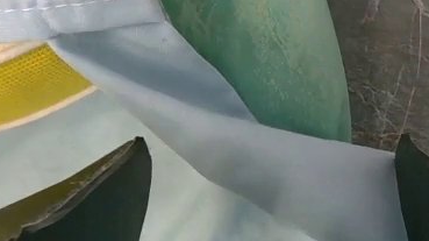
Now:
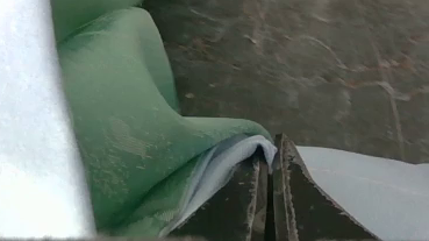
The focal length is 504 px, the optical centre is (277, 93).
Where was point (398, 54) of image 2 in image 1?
out of view
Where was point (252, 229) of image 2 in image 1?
on the gripper
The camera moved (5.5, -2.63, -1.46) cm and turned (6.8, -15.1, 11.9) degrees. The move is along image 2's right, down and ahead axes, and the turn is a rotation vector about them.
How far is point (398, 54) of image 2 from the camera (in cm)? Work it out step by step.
Same point in image 1: out of view, so can't triangulate
Depth ≈ 19.1 cm
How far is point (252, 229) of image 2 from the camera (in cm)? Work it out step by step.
Same point in image 1: it moves with the camera, so can't triangulate
Depth ≈ 8.2 cm
